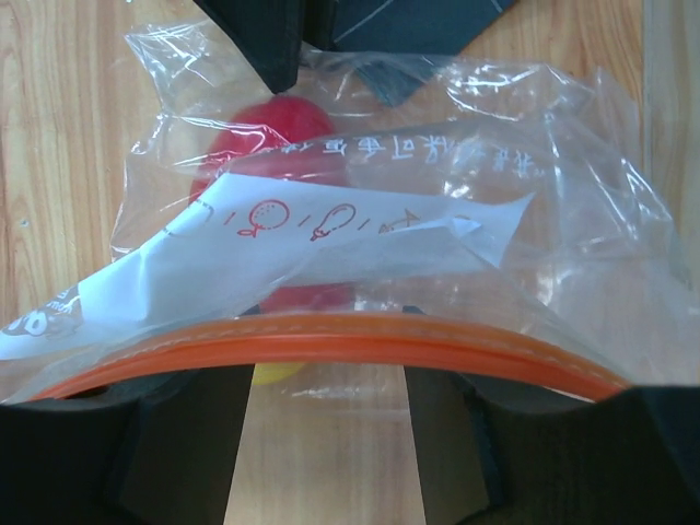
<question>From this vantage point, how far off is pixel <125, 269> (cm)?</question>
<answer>Roughly 11.8 cm.</answer>
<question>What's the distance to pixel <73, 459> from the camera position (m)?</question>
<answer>Roughly 0.053 m.</answer>
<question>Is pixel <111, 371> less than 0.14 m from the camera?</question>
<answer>Yes.</answer>
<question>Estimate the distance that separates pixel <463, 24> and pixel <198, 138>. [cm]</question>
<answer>Roughly 14.3 cm.</answer>
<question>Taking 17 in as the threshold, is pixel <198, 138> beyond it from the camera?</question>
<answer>No.</answer>
